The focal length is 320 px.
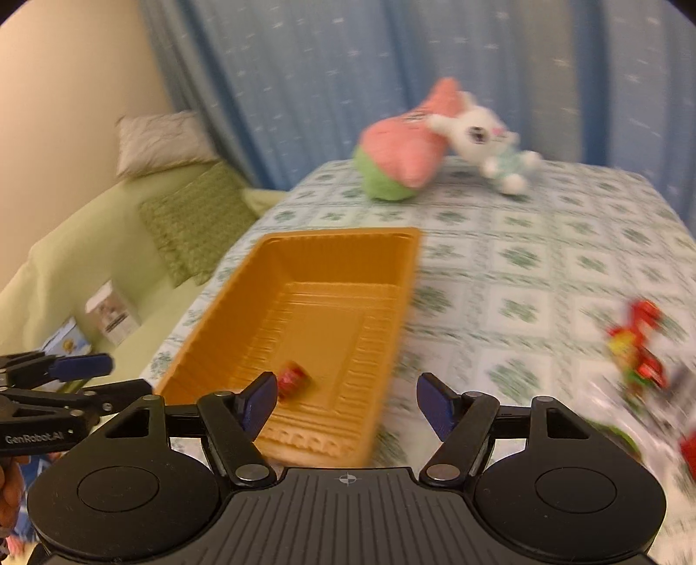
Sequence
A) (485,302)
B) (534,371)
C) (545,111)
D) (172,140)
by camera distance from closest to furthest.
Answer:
1. (534,371)
2. (485,302)
3. (545,111)
4. (172,140)

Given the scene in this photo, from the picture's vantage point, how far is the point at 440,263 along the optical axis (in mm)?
394

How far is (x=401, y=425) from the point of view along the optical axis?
10.28 inches

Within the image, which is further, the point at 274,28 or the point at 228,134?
the point at 228,134

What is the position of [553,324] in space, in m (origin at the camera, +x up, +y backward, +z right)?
(-0.025, -0.285, 0.211)

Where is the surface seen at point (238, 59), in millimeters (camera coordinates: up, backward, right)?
(931, -948, -422)

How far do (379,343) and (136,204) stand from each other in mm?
1199

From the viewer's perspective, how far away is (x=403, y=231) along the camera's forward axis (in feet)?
1.163

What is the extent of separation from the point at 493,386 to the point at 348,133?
907 millimetres

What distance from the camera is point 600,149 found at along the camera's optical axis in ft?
1.717

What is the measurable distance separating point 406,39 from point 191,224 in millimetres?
963

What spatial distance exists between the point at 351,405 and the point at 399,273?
166 mm

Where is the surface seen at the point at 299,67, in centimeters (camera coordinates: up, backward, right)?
(74.6, -83.7, -15.2)

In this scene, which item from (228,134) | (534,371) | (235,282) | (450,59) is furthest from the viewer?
(228,134)

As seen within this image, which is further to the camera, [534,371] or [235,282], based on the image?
[235,282]

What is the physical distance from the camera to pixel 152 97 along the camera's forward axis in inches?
45.84

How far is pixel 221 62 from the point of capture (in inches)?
38.41

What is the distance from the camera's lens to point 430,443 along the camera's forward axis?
0.792ft

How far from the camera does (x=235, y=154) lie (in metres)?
1.268

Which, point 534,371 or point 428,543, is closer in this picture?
point 428,543

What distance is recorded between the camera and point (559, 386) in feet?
0.786

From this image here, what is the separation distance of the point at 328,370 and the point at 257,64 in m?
1.171

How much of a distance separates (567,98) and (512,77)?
0.168m
